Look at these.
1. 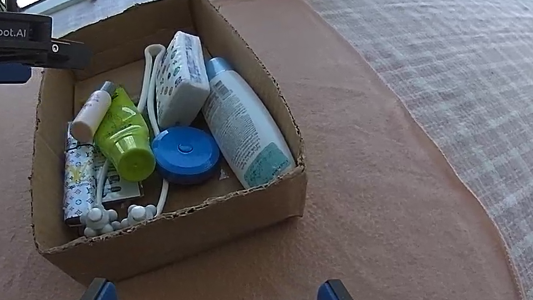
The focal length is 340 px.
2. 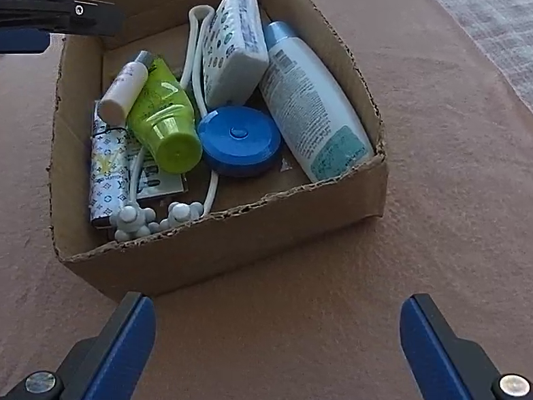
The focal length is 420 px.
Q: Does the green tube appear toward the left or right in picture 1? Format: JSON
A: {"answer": "left"}
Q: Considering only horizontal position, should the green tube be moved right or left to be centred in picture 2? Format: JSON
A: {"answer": "right"}
